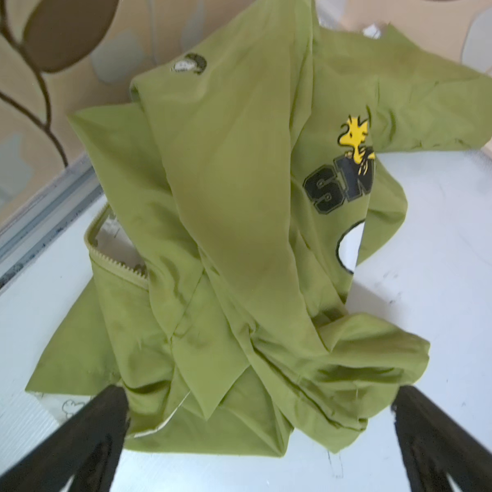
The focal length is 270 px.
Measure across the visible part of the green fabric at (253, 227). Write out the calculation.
Physical size ≈ 39.8 cm
Endpoints: (181, 451), (318, 26)
Apparent size = √((318 - 181)² + (451 - 26)²) = 447 px
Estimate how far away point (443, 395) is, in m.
0.30
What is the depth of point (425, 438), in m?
0.08
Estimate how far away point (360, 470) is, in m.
0.27
